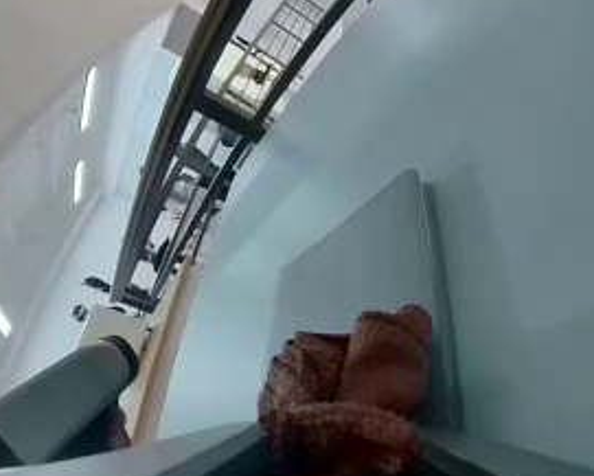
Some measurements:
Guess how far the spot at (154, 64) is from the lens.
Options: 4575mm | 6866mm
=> 4575mm
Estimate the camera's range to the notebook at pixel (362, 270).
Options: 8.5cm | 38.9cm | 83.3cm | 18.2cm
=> 18.2cm
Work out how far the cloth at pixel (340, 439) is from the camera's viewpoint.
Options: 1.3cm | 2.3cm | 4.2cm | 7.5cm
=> 7.5cm
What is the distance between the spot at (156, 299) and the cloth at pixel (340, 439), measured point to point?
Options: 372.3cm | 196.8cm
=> 196.8cm
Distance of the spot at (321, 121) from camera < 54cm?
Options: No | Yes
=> Yes
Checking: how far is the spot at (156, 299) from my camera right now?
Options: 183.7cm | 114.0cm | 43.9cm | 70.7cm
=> 183.7cm
